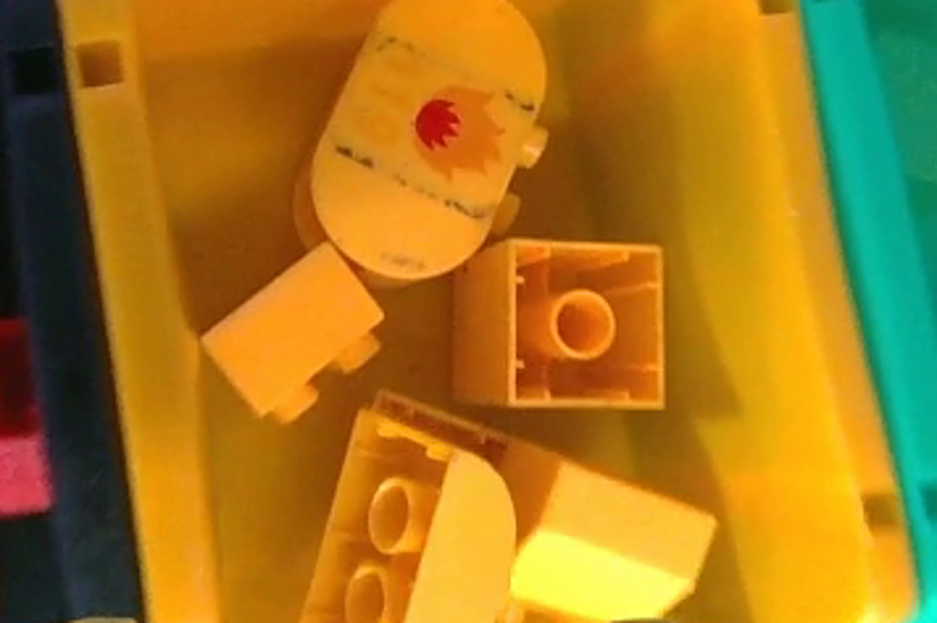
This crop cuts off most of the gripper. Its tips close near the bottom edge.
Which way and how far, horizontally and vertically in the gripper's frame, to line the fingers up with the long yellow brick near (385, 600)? The sideways and vertical offset from the gripper's axis to the long yellow brick near (385, 600) is 2 millimetres to the right and 61 millimetres down.
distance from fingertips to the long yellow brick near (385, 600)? The straight-line distance between the gripper tips and the long yellow brick near (385, 600) is 85 millimetres.
